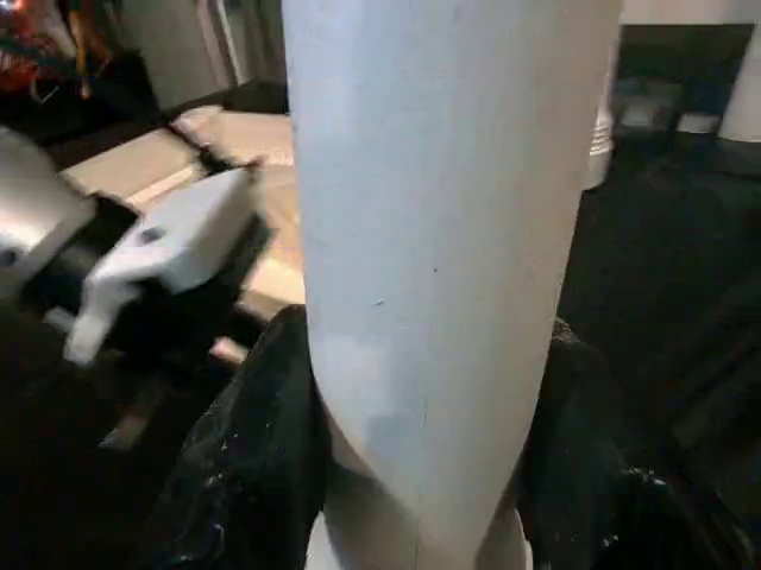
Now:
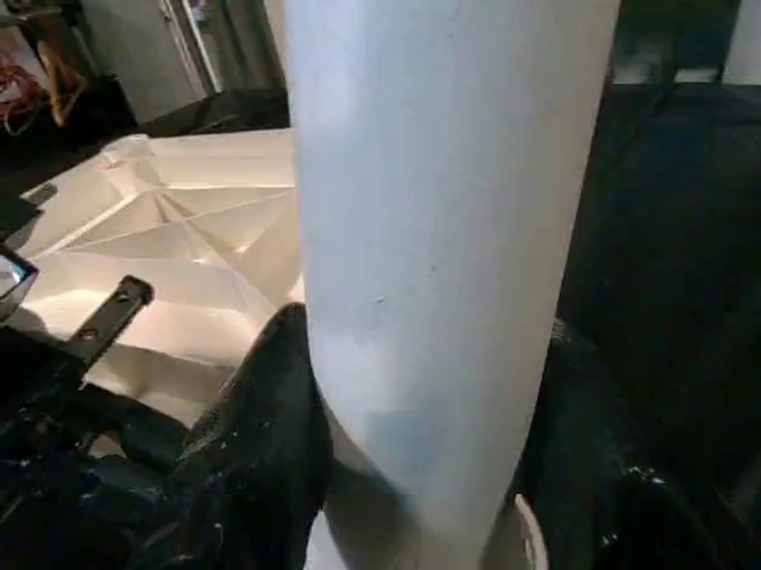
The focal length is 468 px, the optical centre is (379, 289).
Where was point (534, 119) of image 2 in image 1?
on the gripper
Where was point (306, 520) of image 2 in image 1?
on the gripper
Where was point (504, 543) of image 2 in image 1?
on the gripper
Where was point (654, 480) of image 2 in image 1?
on the gripper
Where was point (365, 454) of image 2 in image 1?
moved
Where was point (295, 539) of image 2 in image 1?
on the gripper
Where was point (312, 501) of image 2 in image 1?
on the gripper
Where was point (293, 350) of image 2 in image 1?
on the gripper
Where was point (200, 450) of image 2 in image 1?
on the gripper
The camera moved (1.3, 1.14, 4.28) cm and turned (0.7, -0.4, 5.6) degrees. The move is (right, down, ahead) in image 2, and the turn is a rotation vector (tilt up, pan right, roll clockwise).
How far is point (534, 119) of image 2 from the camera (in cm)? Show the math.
Same point in image 1: it moves with the camera, so can't triangulate
Depth by eye ≈ 5.6 cm
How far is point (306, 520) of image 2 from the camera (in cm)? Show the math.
Same point in image 1: it moves with the camera, so can't triangulate
Depth by eye ≈ 7.6 cm
